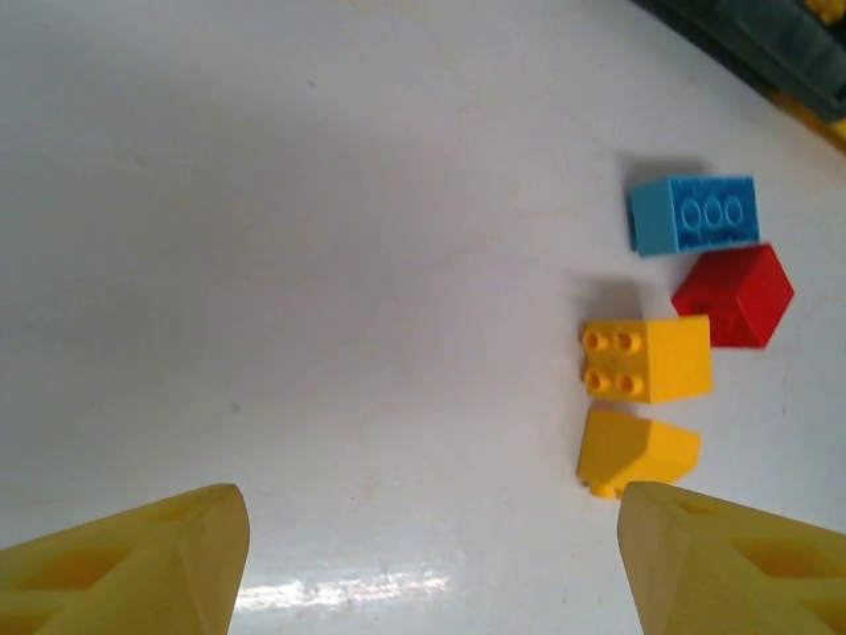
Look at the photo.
- If someone looks at a mirrored copy of this photo, which side, left or right, should they search for the sloped yellow brick at pixel 637,447?
- Left
- Rotating the image by a full turn, which half holds the blue brick at pixel 694,214, left or right?
- Right
- Which half, top or bottom, does the studded yellow brick at pixel 645,360 occupy after the frame is given a three-quarter turn clockwise?
- Top
